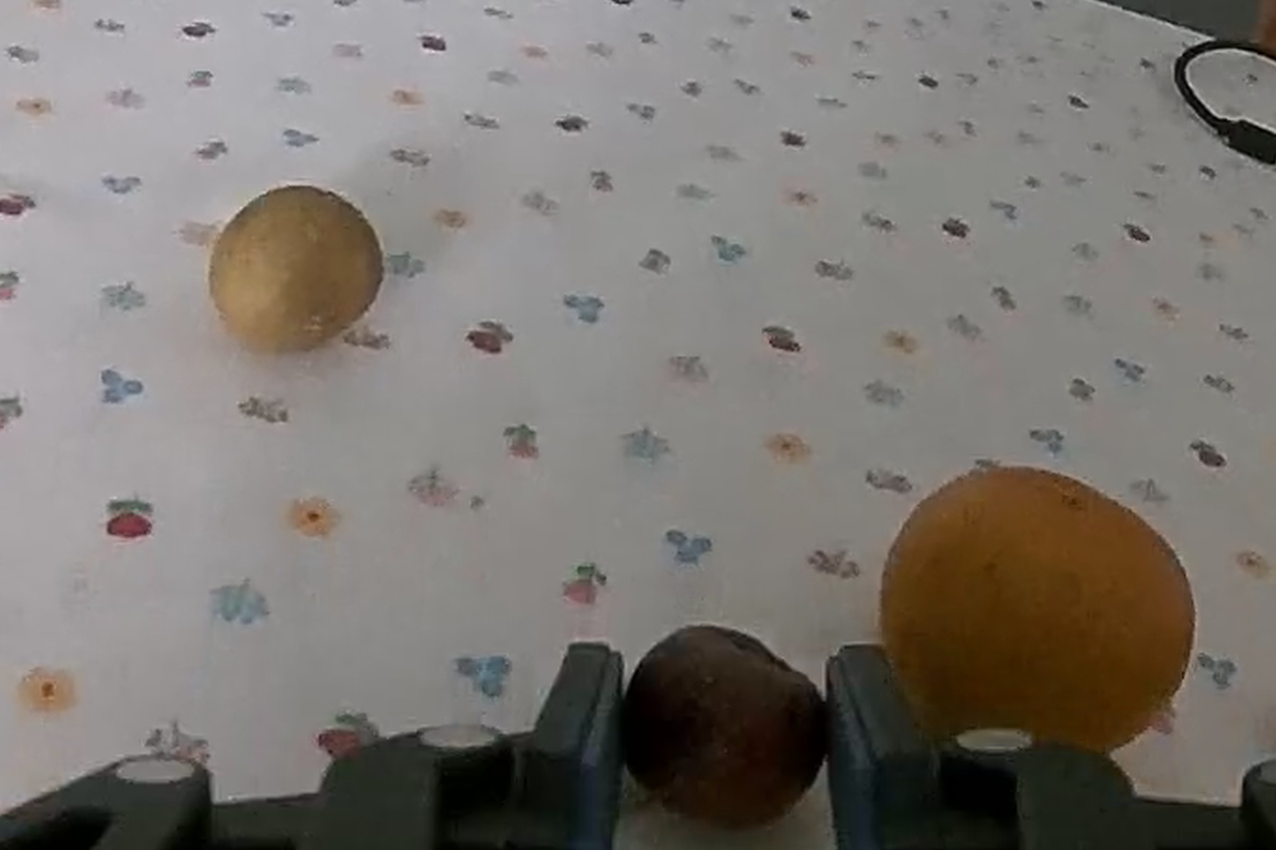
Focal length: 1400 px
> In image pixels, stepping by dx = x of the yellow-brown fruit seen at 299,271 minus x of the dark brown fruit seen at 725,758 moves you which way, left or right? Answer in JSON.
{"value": "left"}
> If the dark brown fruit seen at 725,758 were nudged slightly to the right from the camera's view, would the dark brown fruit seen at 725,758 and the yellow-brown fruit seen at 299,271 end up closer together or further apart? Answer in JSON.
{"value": "further apart"}
